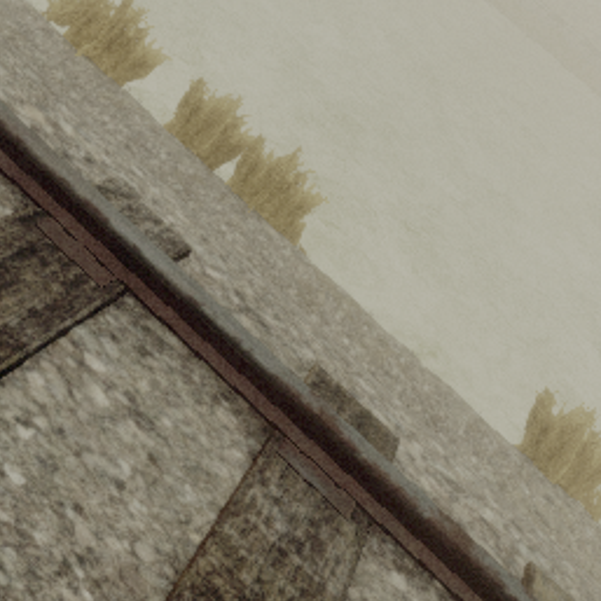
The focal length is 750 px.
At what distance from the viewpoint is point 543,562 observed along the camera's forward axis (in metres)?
4.09

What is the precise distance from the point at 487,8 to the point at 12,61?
27.0 m

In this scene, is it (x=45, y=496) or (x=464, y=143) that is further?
(x=464, y=143)

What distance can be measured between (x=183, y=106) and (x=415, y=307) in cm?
367

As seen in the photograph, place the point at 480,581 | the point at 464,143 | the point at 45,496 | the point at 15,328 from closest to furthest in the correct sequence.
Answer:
1. the point at 45,496
2. the point at 15,328
3. the point at 480,581
4. the point at 464,143

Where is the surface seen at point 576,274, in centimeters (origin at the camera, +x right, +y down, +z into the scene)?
(451, -44, 1198)

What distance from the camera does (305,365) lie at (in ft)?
13.1

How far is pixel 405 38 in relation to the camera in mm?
16244

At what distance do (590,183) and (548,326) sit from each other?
8.67 m

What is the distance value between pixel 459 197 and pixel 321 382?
7874 millimetres

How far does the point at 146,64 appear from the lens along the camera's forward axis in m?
5.20

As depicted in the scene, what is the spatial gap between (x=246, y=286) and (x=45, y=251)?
1.12 meters

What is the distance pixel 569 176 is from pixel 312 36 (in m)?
7.38

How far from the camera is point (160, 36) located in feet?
28.5

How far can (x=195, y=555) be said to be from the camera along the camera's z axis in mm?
2884

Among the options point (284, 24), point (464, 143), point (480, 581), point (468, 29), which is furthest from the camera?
point (468, 29)

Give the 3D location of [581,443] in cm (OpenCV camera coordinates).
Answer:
(191, 92, 523)

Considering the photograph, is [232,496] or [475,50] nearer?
[232,496]

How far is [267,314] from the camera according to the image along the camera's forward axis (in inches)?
161

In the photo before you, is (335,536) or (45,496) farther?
(335,536)

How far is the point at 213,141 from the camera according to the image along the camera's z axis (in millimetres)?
5421

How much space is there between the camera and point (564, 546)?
4.57 meters

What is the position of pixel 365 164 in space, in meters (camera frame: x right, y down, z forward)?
(0.88, -1.82, 9.80)
